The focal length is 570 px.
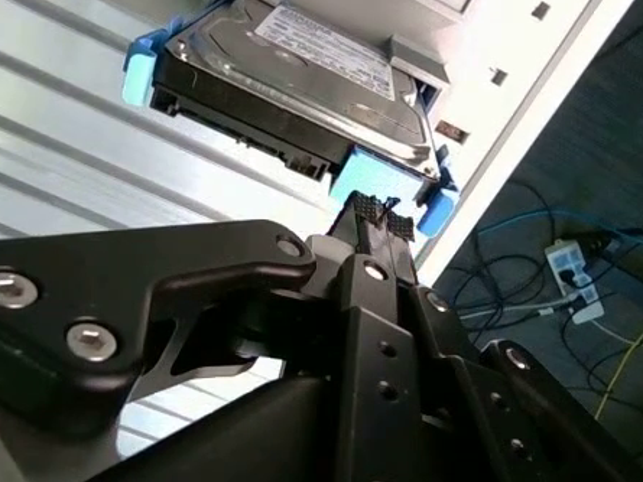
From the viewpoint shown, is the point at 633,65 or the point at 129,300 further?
the point at 633,65

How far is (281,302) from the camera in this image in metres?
0.11

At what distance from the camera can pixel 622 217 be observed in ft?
3.99

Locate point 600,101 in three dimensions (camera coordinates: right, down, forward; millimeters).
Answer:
(541, -270, 1105)

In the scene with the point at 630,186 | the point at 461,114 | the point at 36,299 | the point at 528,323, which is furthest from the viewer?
the point at 528,323

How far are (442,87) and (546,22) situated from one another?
0.08 metres

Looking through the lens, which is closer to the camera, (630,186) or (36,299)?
(36,299)

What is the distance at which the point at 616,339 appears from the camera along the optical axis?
136.2 cm

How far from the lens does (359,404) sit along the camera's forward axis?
77 mm

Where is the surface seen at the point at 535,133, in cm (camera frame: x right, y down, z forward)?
(12.7, -6.4, 34.0)

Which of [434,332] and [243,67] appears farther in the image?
[243,67]

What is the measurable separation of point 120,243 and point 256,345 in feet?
0.11

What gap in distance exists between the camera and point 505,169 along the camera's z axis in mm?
352

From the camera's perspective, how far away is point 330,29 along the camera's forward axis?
0.29 metres

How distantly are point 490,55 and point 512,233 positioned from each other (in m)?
1.01

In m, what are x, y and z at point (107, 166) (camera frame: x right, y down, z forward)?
(-0.137, -0.047, 0.373)

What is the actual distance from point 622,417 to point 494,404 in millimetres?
1649

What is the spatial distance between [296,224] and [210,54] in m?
0.20

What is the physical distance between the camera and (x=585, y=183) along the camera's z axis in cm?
118.9

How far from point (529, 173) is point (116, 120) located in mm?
1009

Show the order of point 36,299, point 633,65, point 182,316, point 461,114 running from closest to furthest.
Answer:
point 36,299
point 182,316
point 461,114
point 633,65

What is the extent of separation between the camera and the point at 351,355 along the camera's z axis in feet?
0.29

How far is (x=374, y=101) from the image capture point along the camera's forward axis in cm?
21.9
